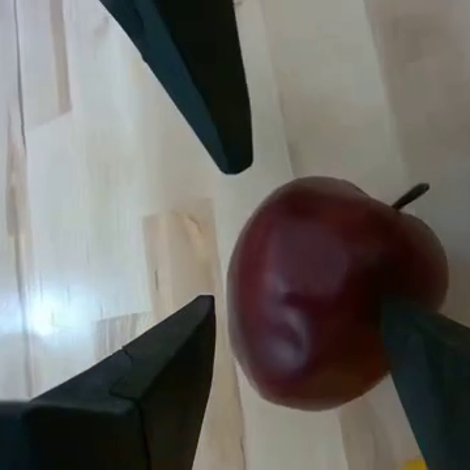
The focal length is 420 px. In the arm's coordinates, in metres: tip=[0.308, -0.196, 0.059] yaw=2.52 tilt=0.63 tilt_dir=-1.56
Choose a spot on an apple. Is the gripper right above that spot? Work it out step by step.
Apple: pixel (337, 294)
Where the gripper would land: (308, 312)
Error right in the image ≈ 0.008 m
Error up in the image ≈ 0.004 m
Image right, in the arm's axes = (cos(yaw), sin(yaw)) = (cos(2.52), sin(2.52)) = (-0.813, 0.582)
Image up, in the arm's axes = (-sin(yaw), cos(yaw)) = (-0.582, -0.813)
Move = error right × image right + error up × image up = 0.008 × (-0.813, 0.582) + 0.004 × (-0.582, -0.813) = (-0.009, 0.001) m
Goal = tip + move = (0.308, -0.196) + (-0.009, 0.001) = (0.299, -0.195) m
Distance to move = √((-0.009)² + 0.001²) = 0.009 m
Lined up (within 0.02 m)? 0.009 < 0.02, so yes
